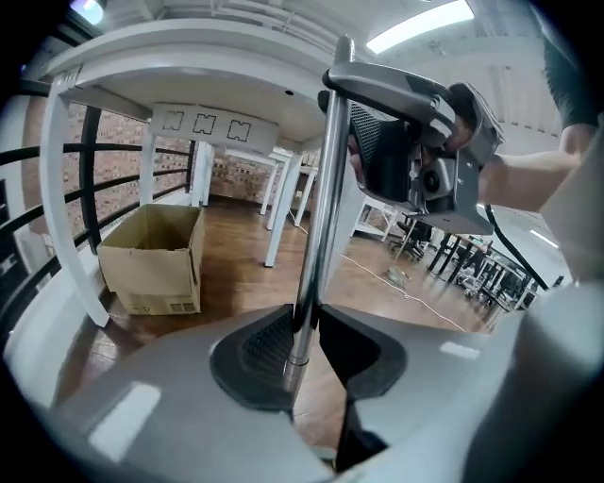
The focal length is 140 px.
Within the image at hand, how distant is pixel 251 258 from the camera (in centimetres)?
90.5

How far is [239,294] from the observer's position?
60.8 cm

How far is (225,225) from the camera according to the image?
3.901 ft

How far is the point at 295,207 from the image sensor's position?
2237 mm

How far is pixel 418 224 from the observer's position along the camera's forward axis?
6.834 ft

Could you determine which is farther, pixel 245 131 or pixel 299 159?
pixel 299 159

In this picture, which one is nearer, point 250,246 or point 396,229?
point 250,246

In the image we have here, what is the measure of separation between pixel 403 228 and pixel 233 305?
268.7 cm

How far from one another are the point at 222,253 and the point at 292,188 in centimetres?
59.5

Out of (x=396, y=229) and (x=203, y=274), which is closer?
(x=203, y=274)

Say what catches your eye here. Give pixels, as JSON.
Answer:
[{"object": "metal pole", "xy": [316, 217]}, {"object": "cardboard box", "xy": [156, 259]}]

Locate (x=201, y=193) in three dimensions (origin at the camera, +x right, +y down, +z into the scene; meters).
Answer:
(-1.223, -0.534, 1.438)

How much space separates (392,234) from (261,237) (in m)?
3.638

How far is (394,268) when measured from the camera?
1.364 metres

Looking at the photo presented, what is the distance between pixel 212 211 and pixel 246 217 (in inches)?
15.07

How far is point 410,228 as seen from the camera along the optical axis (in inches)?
83.07

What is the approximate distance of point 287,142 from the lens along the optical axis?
0.599m

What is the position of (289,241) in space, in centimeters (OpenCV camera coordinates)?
(-14.6, 2.0, 133.3)
